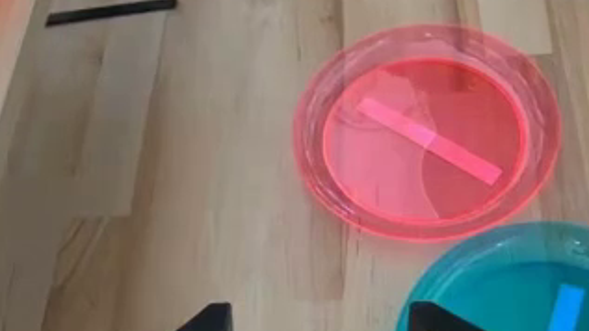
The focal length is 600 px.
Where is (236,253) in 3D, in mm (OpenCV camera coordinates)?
(-36, 55, 365)

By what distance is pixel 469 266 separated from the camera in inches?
13.11

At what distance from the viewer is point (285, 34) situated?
45.2cm

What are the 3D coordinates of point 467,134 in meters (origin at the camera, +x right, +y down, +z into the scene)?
(0.107, -0.018, 0.381)

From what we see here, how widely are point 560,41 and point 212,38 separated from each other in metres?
0.243

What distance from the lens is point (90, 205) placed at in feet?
1.317

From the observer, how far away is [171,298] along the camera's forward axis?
14.01 inches

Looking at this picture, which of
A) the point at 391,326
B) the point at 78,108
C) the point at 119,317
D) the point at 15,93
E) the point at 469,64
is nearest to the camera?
the point at 15,93

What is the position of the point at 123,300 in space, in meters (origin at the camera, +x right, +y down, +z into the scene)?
(-0.106, 0.083, 0.361)

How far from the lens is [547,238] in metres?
0.335

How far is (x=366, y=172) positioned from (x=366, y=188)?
12 millimetres

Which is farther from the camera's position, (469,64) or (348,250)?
(469,64)

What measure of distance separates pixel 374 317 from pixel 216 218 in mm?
118

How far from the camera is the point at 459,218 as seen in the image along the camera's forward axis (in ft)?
1.150

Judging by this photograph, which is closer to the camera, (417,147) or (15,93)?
(15,93)

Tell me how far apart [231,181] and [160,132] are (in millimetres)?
70

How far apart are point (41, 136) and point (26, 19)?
17.4cm

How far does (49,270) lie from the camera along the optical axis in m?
0.380

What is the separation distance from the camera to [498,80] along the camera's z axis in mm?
396

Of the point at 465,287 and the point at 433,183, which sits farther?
the point at 433,183

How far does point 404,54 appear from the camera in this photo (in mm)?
419

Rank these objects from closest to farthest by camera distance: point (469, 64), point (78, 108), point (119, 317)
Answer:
1. point (119, 317)
2. point (469, 64)
3. point (78, 108)

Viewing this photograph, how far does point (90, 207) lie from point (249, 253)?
12.0 cm
